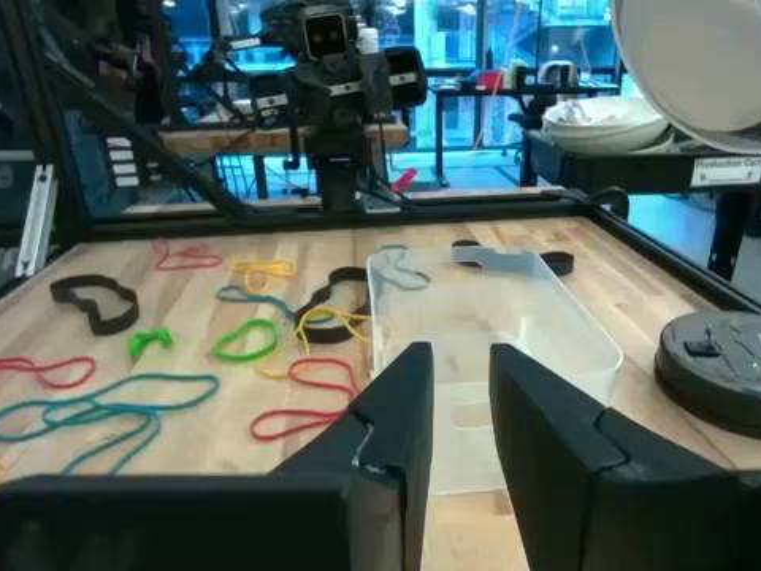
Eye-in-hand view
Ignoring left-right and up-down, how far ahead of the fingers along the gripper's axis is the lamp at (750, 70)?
That'd be 16.0 centimetres.
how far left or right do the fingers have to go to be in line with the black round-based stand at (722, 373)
19.3 centimetres to the right or so.
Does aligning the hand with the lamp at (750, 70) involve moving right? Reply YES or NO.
YES
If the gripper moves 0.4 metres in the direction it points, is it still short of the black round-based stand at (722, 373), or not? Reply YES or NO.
NO
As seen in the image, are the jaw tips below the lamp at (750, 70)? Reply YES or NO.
YES.
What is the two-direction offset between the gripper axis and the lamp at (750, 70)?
It's 14.0 centimetres to the right and 6.5 centimetres up in the gripper's frame.
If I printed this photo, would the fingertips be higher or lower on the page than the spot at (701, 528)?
The fingertips are higher in the photo.
